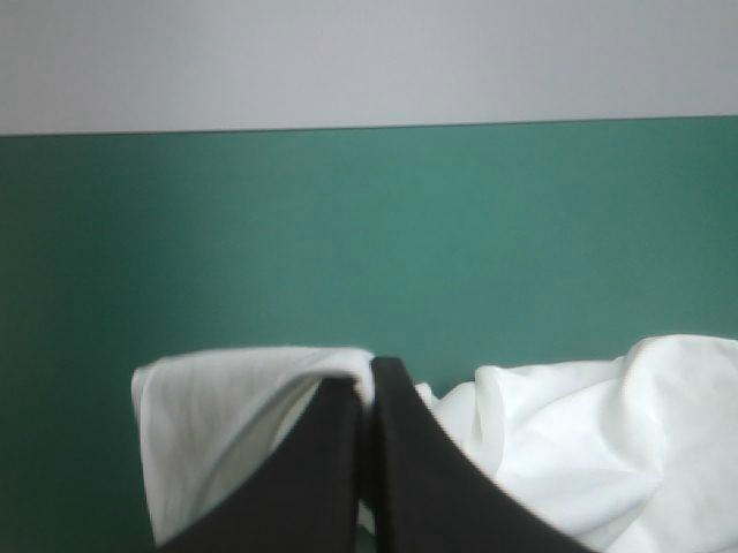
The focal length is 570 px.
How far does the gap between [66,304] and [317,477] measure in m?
0.415

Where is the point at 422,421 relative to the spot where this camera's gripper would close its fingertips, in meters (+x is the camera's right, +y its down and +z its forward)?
(0.008, -0.004, -0.030)

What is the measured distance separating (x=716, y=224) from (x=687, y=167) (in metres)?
0.069

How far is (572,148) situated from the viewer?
23.77 inches

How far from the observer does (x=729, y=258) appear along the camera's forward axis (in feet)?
1.888

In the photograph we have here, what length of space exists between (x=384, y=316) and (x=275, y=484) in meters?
0.407

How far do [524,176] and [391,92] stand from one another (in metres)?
0.159

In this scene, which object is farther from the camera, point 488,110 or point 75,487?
point 488,110

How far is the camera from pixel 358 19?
1.941 feet

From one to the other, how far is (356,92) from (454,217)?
0.532 feet

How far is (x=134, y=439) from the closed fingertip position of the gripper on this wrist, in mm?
335

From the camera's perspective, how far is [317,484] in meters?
0.072

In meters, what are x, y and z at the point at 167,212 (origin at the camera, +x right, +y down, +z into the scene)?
(-0.165, -0.030, 0.479)

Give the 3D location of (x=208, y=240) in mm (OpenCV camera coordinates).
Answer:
(-130, -7, 475)

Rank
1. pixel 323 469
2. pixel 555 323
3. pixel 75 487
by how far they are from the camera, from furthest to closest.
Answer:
pixel 555 323, pixel 75 487, pixel 323 469

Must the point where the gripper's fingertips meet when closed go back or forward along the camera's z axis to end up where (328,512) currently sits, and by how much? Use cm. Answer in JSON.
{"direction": "back", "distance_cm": 5.4}

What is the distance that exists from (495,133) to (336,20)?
7.90 inches

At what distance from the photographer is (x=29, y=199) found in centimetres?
45.9

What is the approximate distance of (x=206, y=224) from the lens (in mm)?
481

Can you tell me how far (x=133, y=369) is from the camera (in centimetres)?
41.7

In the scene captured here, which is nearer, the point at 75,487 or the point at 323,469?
the point at 323,469

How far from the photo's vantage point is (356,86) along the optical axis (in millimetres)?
576

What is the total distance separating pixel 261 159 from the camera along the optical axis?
522 mm

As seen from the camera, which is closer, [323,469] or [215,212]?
[323,469]

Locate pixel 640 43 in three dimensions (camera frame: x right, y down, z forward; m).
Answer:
(0.308, -0.230, 0.643)

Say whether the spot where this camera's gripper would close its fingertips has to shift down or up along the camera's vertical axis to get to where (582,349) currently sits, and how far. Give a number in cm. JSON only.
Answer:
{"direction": "down", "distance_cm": 5.7}

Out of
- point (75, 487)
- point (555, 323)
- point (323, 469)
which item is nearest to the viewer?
point (323, 469)
